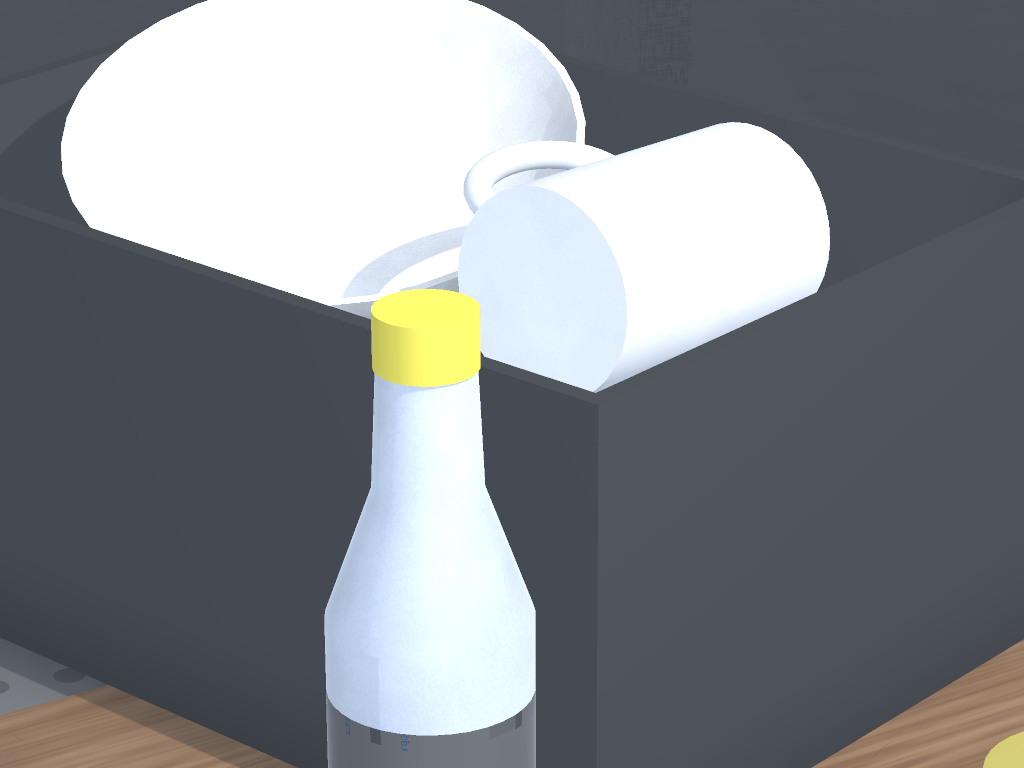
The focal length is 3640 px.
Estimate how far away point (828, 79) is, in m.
3.938
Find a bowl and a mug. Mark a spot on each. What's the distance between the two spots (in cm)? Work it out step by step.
Bowl: at (312, 138), depth ≈ 137.6 cm
Mug: at (637, 249), depth ≈ 118.1 cm
Offset across the image ≈ 12.6 cm
Depth offset = 137.6 - 118.1 = 19.5 cm
Straight-line distance = √(offset across the image² + depth offset²) = √(12.6² + 19.5²) = 23.2 cm
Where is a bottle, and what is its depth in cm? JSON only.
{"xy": [429, 567], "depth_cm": 100.3}
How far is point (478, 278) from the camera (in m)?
1.215
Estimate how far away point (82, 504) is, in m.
1.273
